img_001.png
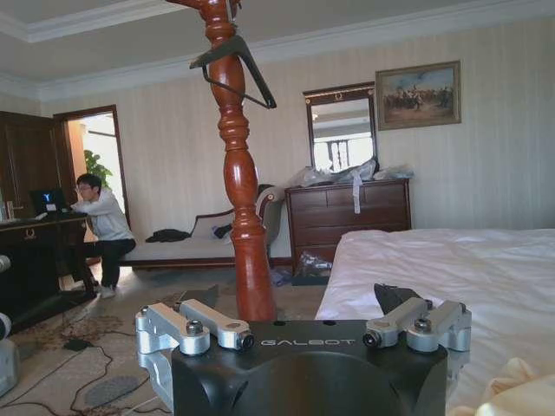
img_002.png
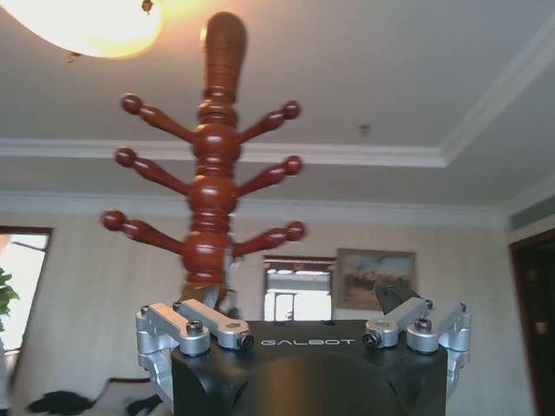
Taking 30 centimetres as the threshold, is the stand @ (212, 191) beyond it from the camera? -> yes
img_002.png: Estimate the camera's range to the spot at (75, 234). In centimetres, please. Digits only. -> 380
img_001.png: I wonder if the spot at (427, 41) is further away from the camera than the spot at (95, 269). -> no
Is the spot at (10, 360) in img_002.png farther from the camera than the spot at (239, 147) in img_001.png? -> yes
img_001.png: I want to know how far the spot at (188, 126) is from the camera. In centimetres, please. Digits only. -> 411
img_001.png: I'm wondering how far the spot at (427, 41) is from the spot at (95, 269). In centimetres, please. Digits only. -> 448
